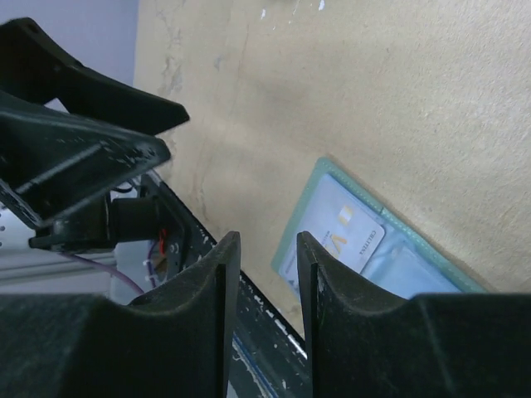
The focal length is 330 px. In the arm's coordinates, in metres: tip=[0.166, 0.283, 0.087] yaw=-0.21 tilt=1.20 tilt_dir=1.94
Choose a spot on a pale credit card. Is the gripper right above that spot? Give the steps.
Pale credit card: at (336, 219)
Going straight down, the gripper lands at: (370, 230)
Gap right in the image ≈ -0.026 m
Gap up in the image ≈ 0.006 m
Image right, in the arm's axes = (cos(yaw), sin(yaw)) = (cos(-0.21), sin(-0.21)) = (0.978, -0.208)
Image up, in the arm's axes = (-sin(yaw), cos(yaw)) = (0.208, 0.978)
Move = gap right × image right + gap up × image up = -0.026 × (0.978, -0.208) + 0.006 × (0.208, 0.978) = (-0.024, 0.011) m
Goal = tip + move = (0.166, 0.283) + (-0.024, 0.011) = (0.142, 0.294) m
Distance to move = √((-0.024)² + 0.011²) = 0.026 m
Lined up (within 0.02 m)? 0.026 ≥ 0.02, so no
